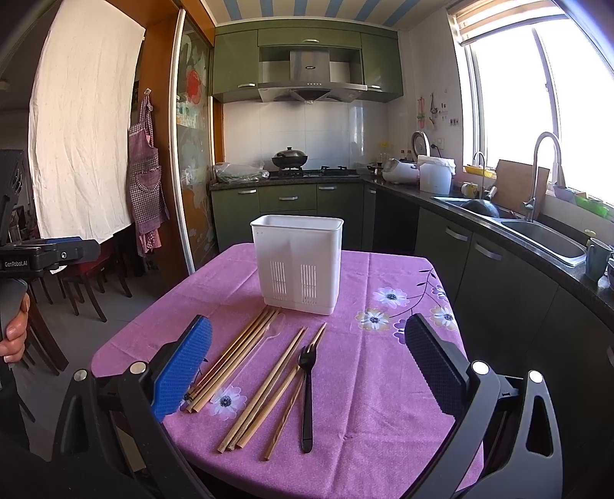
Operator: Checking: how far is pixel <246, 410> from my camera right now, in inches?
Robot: 9.0 in
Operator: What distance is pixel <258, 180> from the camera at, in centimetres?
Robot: 187.3 cm
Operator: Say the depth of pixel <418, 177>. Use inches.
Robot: 56.6 in
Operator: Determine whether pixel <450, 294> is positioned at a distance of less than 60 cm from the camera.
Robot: no
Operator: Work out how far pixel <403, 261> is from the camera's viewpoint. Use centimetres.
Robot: 58.1 cm
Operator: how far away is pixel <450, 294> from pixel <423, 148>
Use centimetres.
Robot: 115.2 cm
